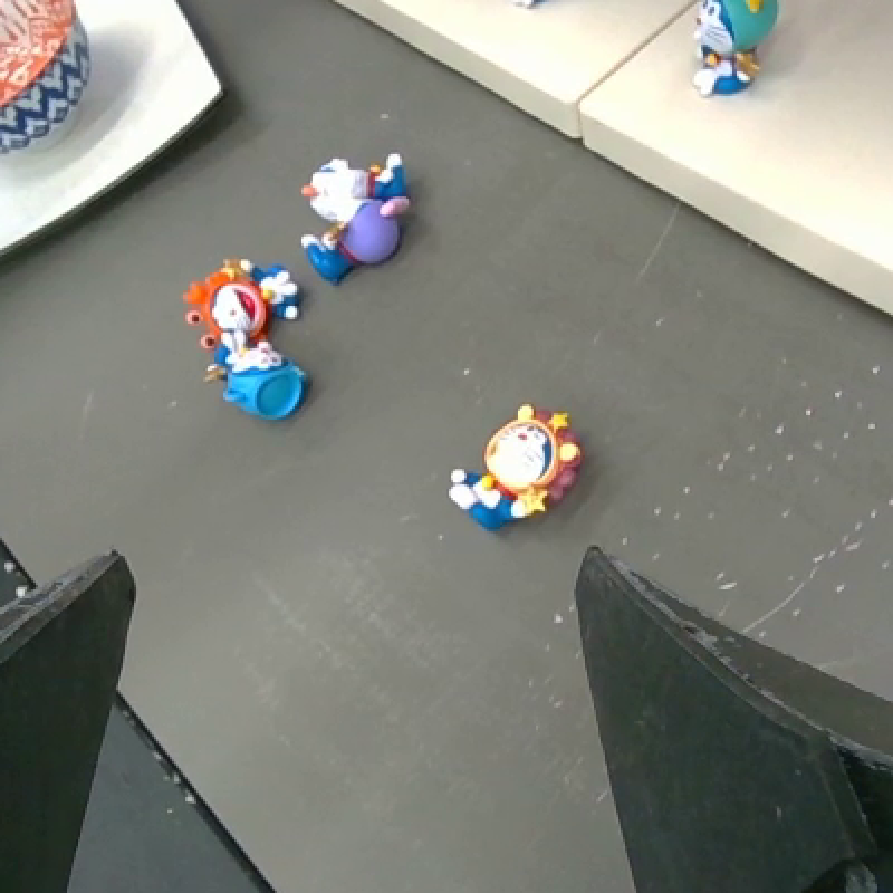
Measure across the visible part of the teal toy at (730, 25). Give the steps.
Actual span ≈ 2.6 cm
Edge pixels: (698, 16), (766, 36)
Span in pixels = √((766 - 698)² + (36 - 16)²) = 71 px
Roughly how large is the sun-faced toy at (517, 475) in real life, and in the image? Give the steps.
Actual span ≈ 4.7 cm
Edge pixels: (473, 518), (568, 426)
Span in pixels = √((568 - 473)² + (518 - 426)²) = 132 px
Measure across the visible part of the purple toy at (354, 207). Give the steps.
Actual span ≈ 4.6 cm
Edge pixels: (351, 169), (359, 265)
Span in pixels = √((359 - 351)² + (265 - 169)²) = 96 px
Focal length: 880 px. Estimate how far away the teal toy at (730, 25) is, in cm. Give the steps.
Distance from the camera = focal length · actual span / span in pixels = 880 · 2.6 / 71 = 32.2 cm
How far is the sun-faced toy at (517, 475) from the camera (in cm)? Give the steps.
Distance from the camera = focal length · actual span / span in pixels = 880 · 4.7 / 132 = 31.3 cm
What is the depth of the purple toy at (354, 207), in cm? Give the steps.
Distance from the camera = focal length · actual span / span in pixels = 880 · 4.6 / 96 = 42.2 cm
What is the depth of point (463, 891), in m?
0.277
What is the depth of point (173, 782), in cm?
32.7
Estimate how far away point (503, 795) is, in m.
0.286
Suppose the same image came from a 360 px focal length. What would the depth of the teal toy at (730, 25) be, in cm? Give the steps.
Distance from the camera = focal length · actual span / span in pixels = 360 · 2.6 / 71 = 13.2 cm
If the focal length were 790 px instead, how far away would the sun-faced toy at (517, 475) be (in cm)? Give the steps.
Distance from the camera = focal length · actual span / span in pixels = 790 · 4.7 / 132 = 28.1 cm
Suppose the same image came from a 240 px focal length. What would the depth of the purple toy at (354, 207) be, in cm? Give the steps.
Distance from the camera = focal length · actual span / span in pixels = 240 · 4.6 / 96 = 11.5 cm
